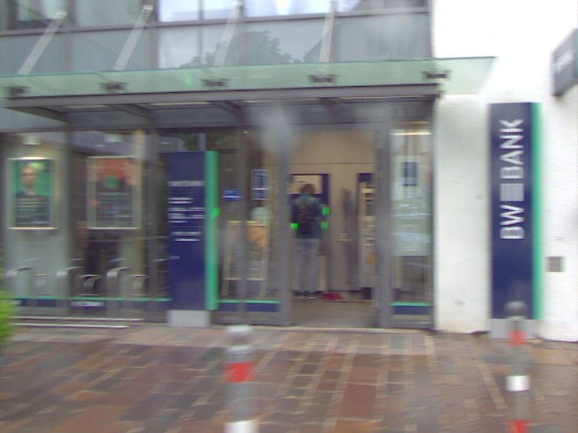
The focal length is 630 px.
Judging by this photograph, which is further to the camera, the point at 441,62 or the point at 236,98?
the point at 236,98

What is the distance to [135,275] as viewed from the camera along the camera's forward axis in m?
8.04

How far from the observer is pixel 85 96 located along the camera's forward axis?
21.0 feet

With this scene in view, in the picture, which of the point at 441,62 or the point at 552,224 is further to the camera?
the point at 552,224

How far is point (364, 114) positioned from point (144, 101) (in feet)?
8.36

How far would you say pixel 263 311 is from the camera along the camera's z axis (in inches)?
292

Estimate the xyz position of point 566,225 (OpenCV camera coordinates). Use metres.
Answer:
(2.98, 0.09, 6.76)

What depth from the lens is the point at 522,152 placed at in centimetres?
664

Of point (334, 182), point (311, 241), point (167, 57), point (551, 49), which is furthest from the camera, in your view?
point (334, 182)

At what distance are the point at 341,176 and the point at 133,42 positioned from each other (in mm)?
4269

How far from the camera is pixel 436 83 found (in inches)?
266

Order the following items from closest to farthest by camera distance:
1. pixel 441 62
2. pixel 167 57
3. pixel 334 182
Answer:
pixel 441 62, pixel 167 57, pixel 334 182

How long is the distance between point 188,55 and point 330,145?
3.65m

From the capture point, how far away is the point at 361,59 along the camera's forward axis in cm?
714

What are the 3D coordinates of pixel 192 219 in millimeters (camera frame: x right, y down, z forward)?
(-1102, 34, 7261)

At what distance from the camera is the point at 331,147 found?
417 inches

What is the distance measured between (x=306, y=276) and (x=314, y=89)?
4.25m

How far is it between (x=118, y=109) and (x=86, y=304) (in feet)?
7.63

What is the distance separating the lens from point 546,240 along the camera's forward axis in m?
6.81

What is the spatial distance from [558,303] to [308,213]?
3.97 meters

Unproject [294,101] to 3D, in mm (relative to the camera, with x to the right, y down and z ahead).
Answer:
(62, -1286, 7321)

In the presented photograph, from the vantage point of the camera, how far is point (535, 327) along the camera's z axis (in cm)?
687
